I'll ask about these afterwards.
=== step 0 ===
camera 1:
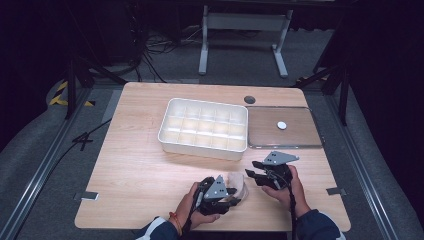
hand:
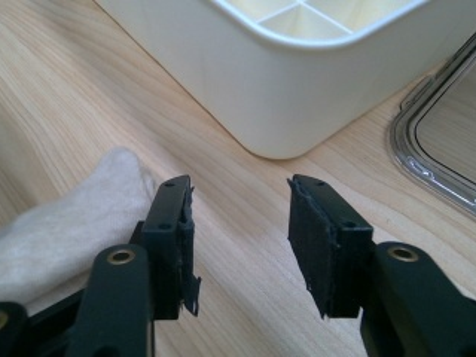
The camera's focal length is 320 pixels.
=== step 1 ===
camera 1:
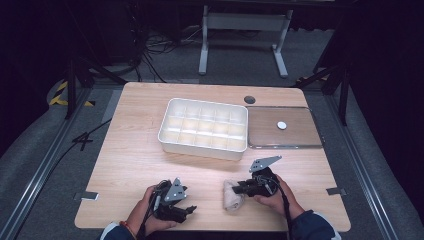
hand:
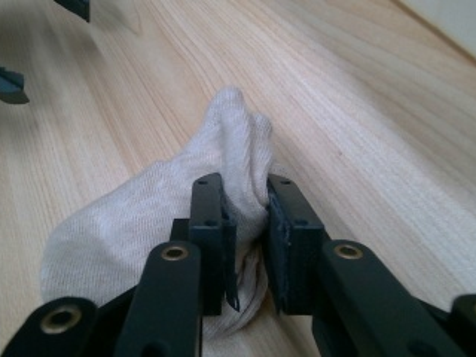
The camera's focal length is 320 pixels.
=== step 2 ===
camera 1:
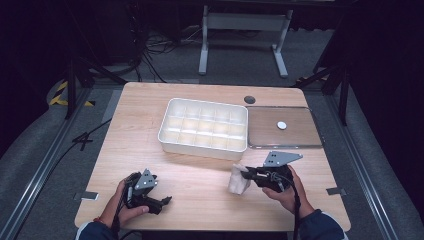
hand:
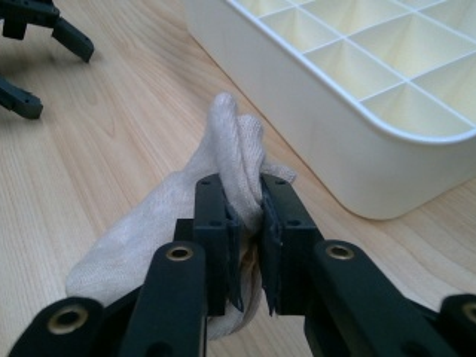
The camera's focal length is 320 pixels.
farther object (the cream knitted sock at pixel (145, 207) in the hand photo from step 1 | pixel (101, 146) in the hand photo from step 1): Pixel (101, 146) in the hand photo from step 1.
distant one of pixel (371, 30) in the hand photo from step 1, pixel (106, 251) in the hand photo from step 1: Pixel (371, 30) in the hand photo from step 1.
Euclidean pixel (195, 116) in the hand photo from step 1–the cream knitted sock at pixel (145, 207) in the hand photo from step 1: 67 millimetres.
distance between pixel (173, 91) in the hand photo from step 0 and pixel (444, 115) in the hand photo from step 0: 165 millimetres.
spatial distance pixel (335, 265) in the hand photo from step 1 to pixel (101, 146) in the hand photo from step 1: 135 millimetres.
